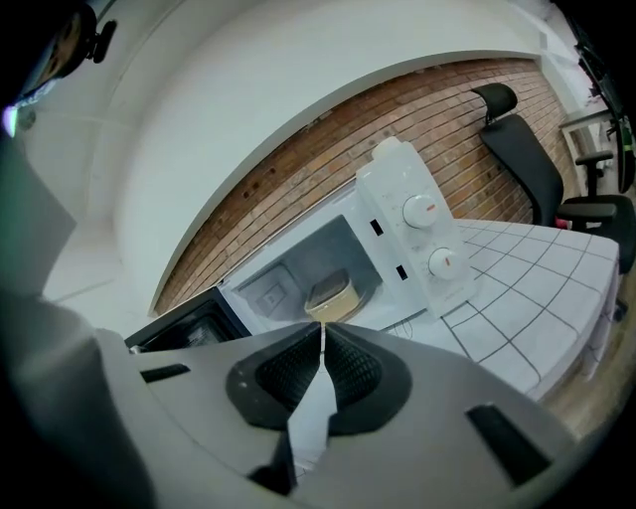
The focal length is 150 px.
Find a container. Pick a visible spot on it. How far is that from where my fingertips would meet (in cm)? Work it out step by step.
Where the fingertips would meet: at (311, 322), depth ≈ 10.7 cm
Container: at (333, 295), depth ≈ 28.2 cm
Ahead = object depth − fingertip depth = 28.2 − 10.7 = 17.5 cm
Right of the fingertips ≈ 3.2 cm
Down from the fingertips ≈ 3.1 cm
Total distance = √(ahead² + right² + down²) = √(17.5² + 3.2² + 3.1²) = 18.1 cm
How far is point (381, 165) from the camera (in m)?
0.155
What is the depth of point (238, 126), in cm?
51.5
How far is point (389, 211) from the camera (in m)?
0.167
